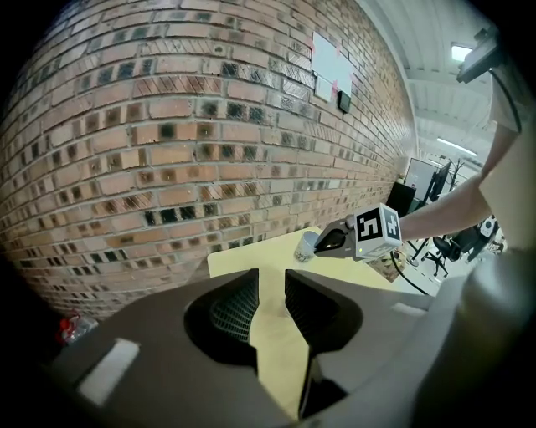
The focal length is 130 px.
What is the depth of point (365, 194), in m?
1.030
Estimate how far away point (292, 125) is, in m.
0.397
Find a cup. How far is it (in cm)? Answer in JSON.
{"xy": [304, 252], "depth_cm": 33.3}
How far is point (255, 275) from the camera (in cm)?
9.5
